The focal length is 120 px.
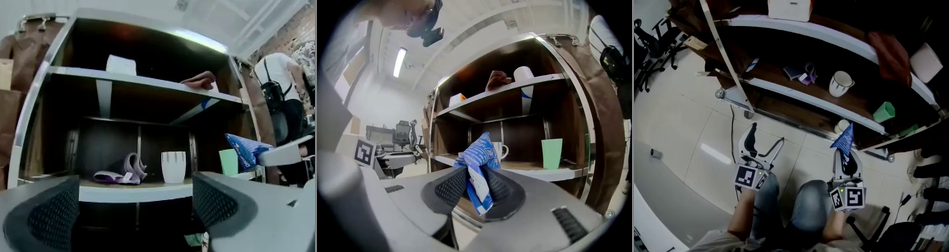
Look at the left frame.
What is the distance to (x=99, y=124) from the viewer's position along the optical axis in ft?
2.113

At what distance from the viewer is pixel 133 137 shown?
2.299 ft

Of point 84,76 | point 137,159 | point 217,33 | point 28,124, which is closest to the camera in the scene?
point 28,124

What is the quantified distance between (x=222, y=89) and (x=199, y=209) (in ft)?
2.164

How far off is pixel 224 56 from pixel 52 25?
0.779 metres

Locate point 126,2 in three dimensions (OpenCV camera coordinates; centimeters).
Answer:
(-39.1, -178.7, 125.0)

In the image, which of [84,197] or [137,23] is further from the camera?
[137,23]

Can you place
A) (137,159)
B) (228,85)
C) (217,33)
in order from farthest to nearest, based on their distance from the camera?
(217,33) > (228,85) > (137,159)

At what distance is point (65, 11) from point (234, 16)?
10.577 feet

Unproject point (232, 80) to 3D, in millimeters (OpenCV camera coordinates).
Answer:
(370, -209, 546)

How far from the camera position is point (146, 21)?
0.393m

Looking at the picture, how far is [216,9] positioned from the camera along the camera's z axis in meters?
1.627

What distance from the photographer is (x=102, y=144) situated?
2.065 ft

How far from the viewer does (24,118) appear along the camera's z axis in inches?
6.95

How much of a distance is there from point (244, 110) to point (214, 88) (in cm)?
16.5

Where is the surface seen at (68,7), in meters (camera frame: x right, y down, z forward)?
(-1.503, -2.080, 1.263)

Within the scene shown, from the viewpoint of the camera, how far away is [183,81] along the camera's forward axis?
395 mm

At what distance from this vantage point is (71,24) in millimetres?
276

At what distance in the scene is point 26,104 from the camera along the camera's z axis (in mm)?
183

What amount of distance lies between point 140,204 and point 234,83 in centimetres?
77.8

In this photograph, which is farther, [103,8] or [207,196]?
[103,8]

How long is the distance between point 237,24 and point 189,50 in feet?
8.720

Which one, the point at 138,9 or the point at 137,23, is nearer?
the point at 137,23
